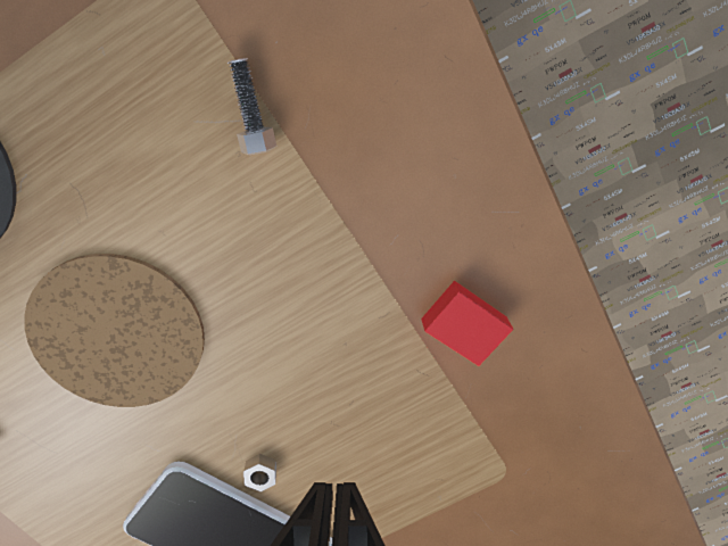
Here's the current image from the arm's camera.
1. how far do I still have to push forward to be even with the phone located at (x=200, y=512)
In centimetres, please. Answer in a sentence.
Ignoring sideways offset, the phone located at (x=200, y=512) is ahead of the fingertips along the gripper's pointing direction by 17.8 centimetres.
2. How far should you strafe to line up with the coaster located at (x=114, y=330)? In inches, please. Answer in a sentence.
The lateral move that lines the hand up with the coaster located at (x=114, y=330) is 5.3 inches left.
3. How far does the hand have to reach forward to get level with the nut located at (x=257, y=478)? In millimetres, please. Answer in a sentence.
For the fingertips to be even with the nut located at (x=257, y=478), the arm must advance 182 millimetres.
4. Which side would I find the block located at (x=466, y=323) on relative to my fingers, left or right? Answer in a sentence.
In the photo, the block located at (x=466, y=323) is found to the right of the gripper.
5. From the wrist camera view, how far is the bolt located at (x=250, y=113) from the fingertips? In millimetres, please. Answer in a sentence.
The bolt located at (x=250, y=113) is located 188 millimetres from the end effector's fingertips.
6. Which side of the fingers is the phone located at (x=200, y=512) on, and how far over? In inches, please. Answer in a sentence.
The TCP must translate sideways to align with the phone located at (x=200, y=512), by 4.0 inches left.
